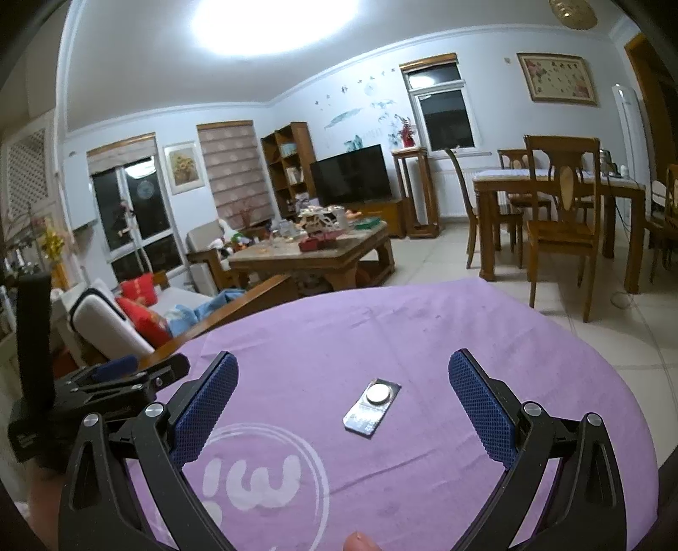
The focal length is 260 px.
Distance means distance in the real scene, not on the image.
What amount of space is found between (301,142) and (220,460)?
4386 millimetres

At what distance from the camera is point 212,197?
137.61 inches

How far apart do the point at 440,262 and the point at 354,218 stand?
89.5 centimetres

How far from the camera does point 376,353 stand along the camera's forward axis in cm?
26.6

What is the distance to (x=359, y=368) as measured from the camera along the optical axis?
252 mm

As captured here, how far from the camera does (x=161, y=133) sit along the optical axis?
2655 millimetres

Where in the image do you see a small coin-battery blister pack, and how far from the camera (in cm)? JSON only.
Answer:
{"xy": [372, 408], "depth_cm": 20.0}

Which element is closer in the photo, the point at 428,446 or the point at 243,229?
the point at 428,446

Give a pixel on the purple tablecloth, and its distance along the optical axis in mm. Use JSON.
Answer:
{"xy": [424, 339], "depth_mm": 264}

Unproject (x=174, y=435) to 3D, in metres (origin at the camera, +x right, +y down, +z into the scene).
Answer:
(-0.049, 0.045, 0.057)

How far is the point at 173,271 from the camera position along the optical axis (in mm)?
3078

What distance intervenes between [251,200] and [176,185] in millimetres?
1342

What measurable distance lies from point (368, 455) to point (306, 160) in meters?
4.328

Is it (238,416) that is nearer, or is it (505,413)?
(505,413)

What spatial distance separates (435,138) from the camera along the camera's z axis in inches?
119.21

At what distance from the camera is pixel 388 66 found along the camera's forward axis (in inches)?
107.00

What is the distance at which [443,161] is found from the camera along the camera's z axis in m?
3.017

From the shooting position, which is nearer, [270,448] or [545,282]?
[270,448]

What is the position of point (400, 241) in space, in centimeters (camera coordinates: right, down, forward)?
(75.2, -53.7, 323.5)
